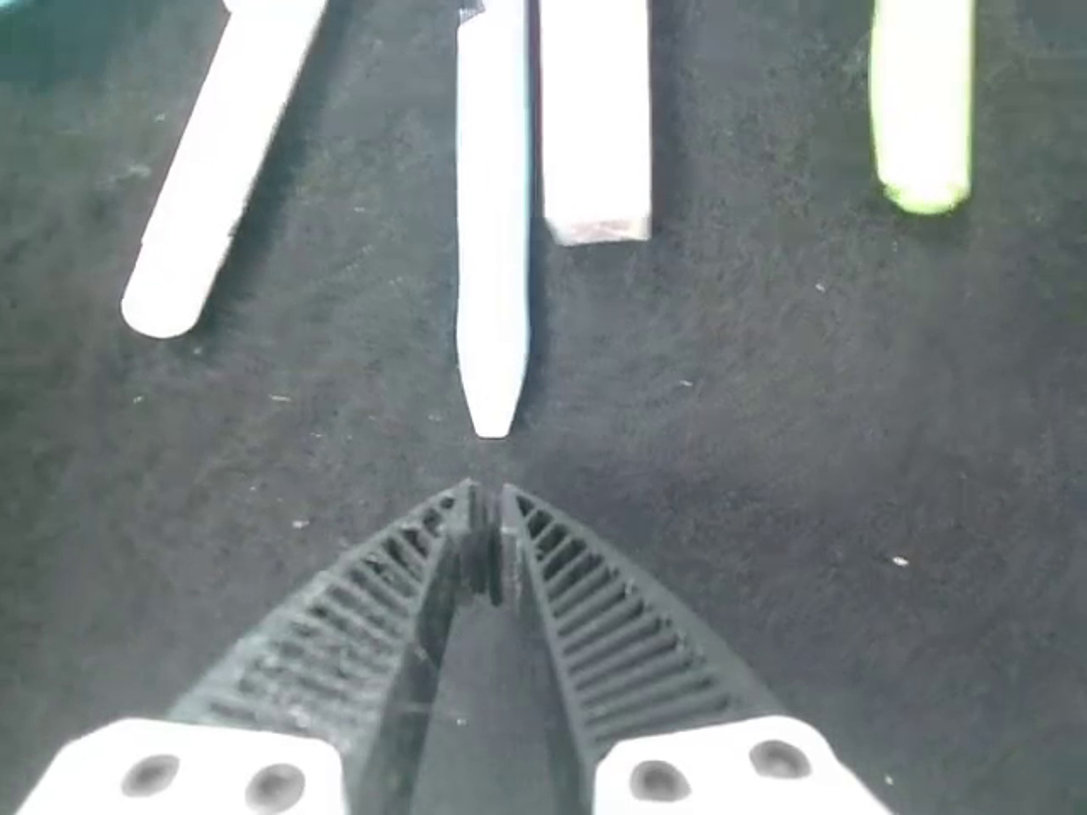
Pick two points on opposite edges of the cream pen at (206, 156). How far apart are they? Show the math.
Actual span ~ 1.6 cm
Edges: (179, 146), (257, 176)
Span in pixels = sqrt((257 - 179)**2 + (176 - 146)**2) = 84 px
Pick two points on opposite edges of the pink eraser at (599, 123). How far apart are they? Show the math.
Actual span ~ 2.0 cm
Edges: (540, 123), (651, 123)
Span in pixels = 651 - 540 = 111 px
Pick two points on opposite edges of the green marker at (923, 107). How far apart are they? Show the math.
Actual span ~ 1.8 cm
Edges: (871, 106), (972, 108)
Span in pixels = sqrt((972 - 871)**2 + (108 - 106)**2) = 101 px
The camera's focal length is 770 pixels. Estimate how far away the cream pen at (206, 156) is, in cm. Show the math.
Distance from the camera = focal length * actual span / span in pixels = 770 * 1.6 / 84 = 14.7 cm
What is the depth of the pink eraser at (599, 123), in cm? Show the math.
Distance from the camera = focal length * actual span / span in pixels = 770 * 2.0 / 111 = 13.9 cm
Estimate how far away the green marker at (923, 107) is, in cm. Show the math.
Distance from the camera = focal length * actual span / span in pixels = 770 * 1.8 / 101 = 13.7 cm
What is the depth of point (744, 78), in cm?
14.7
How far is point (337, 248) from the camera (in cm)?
14.8
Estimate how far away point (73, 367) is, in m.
0.15
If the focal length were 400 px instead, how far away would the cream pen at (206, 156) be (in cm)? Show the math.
Distance from the camera = focal length * actual span / span in pixels = 400 * 1.6 / 84 = 7.6 cm
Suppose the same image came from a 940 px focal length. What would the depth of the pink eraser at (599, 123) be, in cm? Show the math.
Distance from the camera = focal length * actual span / span in pixels = 940 * 2.0 / 111 = 16.9 cm
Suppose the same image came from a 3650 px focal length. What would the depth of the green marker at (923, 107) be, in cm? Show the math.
Distance from the camera = focal length * actual span / span in pixels = 3650 * 1.8 / 101 = 65.0 cm
